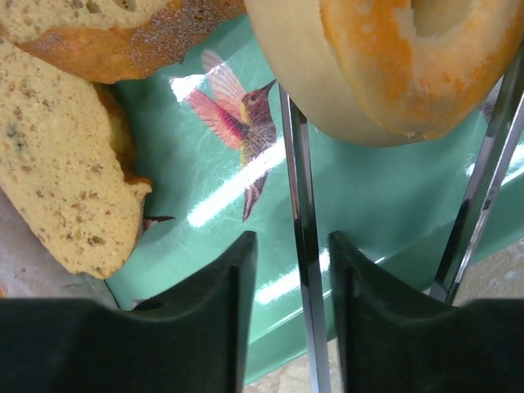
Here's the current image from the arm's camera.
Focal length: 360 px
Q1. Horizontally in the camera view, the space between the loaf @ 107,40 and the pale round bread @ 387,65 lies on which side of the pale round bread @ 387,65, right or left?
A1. left

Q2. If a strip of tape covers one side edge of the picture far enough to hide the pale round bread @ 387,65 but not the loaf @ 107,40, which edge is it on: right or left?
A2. right

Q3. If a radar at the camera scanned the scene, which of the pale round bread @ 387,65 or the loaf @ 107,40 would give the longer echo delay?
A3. the loaf

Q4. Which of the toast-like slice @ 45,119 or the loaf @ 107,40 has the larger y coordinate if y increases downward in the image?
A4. the toast-like slice

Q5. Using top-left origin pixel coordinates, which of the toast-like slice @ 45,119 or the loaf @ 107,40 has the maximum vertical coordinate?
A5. the toast-like slice

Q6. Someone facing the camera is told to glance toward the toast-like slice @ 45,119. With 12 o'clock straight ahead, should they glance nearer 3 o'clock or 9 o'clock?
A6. 3 o'clock

